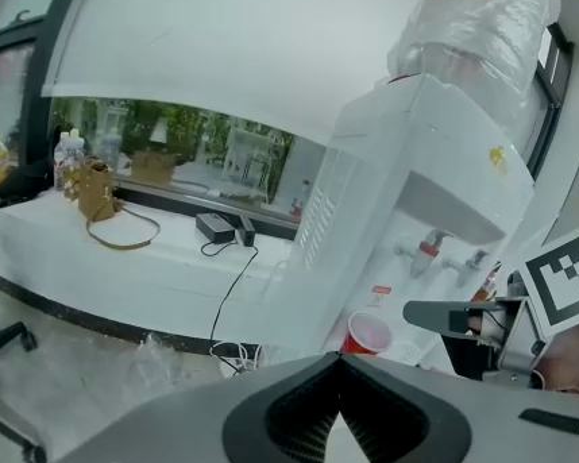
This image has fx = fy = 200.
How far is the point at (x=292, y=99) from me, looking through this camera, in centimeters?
70.0 cm.

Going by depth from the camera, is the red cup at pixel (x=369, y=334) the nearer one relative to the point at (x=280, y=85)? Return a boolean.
True

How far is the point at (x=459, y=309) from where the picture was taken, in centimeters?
13.6 cm.

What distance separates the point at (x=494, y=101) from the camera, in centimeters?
19.4 cm.

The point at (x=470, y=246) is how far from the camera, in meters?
0.255 m.

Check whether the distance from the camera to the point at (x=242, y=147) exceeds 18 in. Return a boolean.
True

